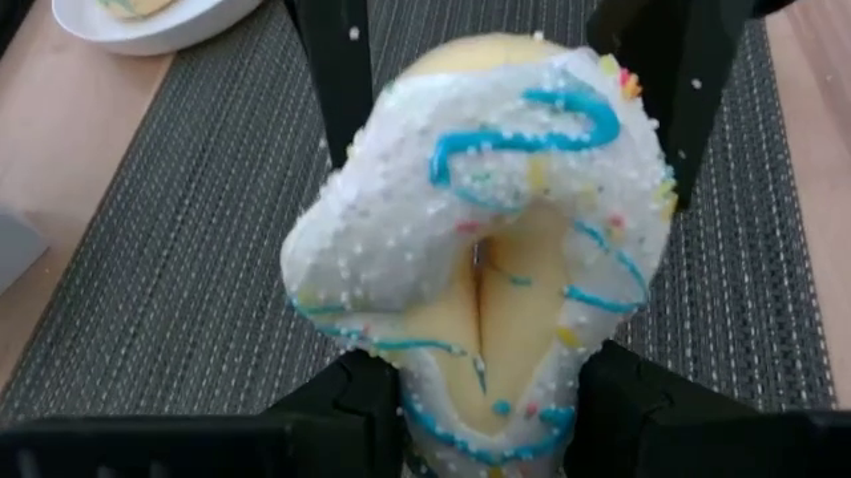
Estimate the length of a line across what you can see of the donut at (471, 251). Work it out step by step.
Real span ~ 5.6 cm
Opposite edges: (335, 172), (620, 321)
Span in pixels = sqrt((620 - 335)**2 + (321 - 172)**2) = 322 px
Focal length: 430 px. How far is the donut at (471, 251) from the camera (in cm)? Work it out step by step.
Distance = focal length * real span / span in pixels = 430 * 5.6 / 322 = 7.5 cm
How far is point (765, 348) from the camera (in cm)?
15.7
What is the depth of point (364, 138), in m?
0.07
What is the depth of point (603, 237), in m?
0.07
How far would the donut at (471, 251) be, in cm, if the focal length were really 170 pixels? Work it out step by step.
Distance = focal length * real span / span in pixels = 170 * 5.6 / 322 = 3.0 cm
